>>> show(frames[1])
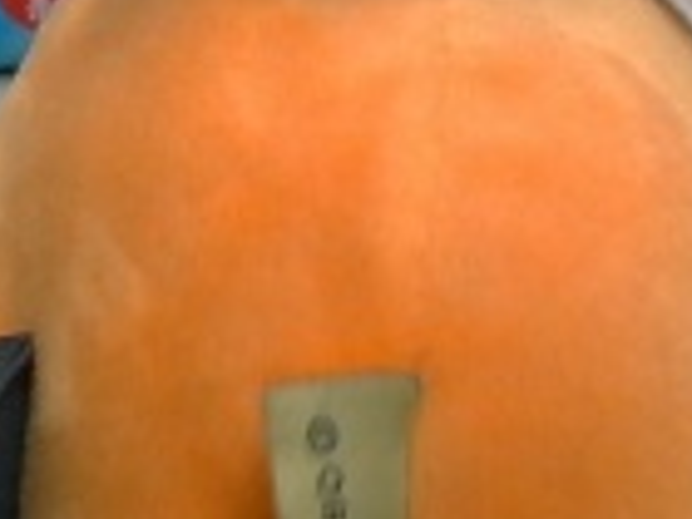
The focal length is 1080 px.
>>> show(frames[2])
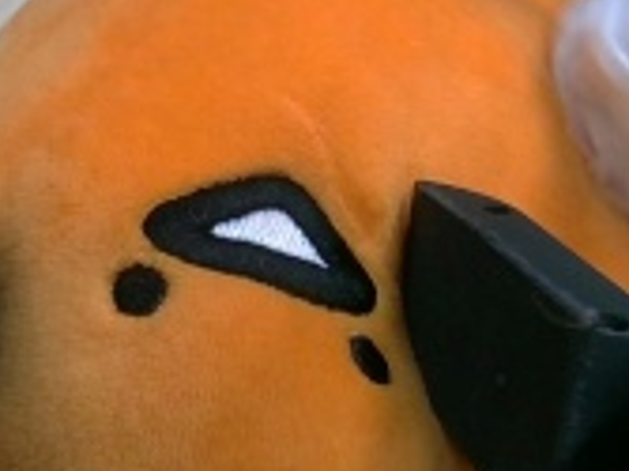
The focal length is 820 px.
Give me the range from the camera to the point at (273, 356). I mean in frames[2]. about 89 mm
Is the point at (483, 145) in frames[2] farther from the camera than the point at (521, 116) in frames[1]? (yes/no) yes
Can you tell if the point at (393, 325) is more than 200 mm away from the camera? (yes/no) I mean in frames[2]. no
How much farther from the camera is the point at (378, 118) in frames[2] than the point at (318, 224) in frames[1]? 23 mm
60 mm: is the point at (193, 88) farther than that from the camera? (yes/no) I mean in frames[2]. yes
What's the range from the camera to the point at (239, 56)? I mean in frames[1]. about 83 mm
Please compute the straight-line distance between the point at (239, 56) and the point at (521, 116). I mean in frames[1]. about 22 mm
